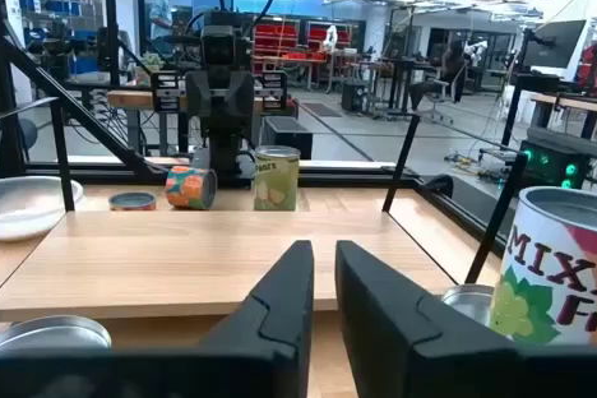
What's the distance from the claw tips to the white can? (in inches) 5.5
